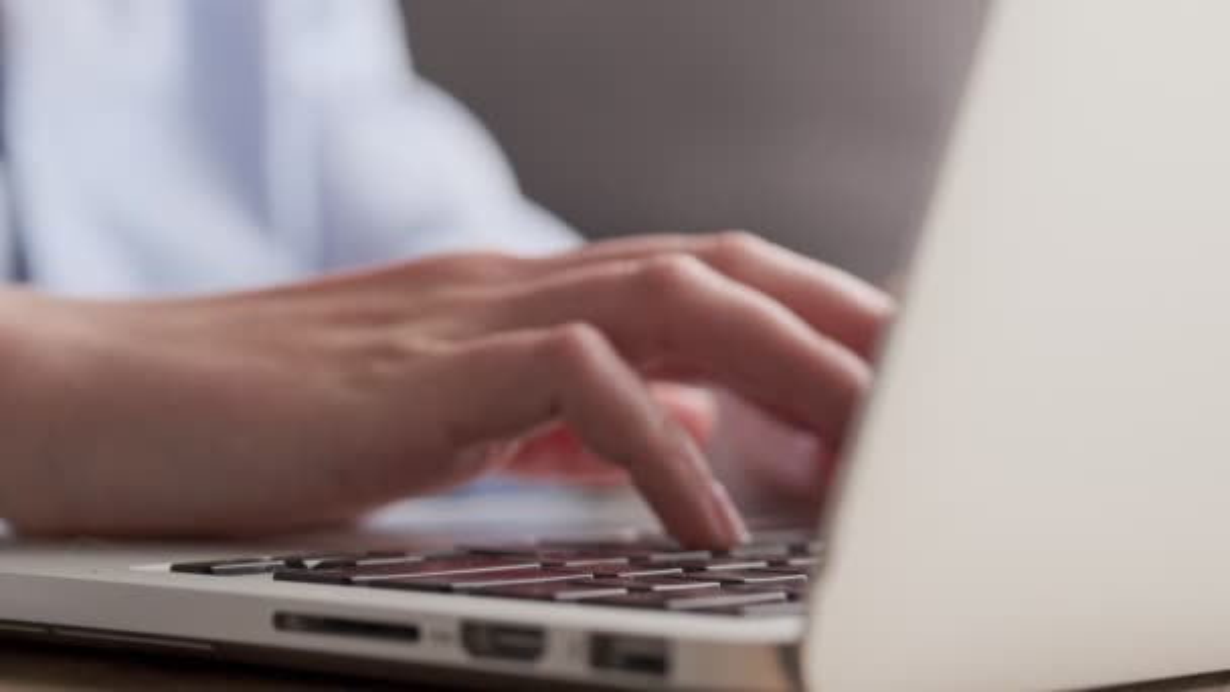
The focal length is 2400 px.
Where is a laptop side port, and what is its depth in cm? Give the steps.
Pixel: (346, 628)
Edge pixels: (274, 620), (419, 634)
Apparent size = √((419 − 274)² + (634 − 620)²) = 146 px
True size ≈ 2.5 cm
Distance = focal length × true size / apparent size = 2400 × 2.5 / 146 = 41.1 cm
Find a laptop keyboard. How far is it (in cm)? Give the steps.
Pixel: (571, 571)
Edge pixels: (177, 565), (808, 577)
Apparent size = √((808 − 177)² + (577 − 565)²) = 631 px
True size ≈ 11.9 cm
Distance = focal length × true size / apparent size = 2400 × 11.9 / 631 = 45.3 cm
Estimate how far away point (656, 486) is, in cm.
56.3
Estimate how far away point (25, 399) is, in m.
0.610
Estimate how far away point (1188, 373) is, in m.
0.380
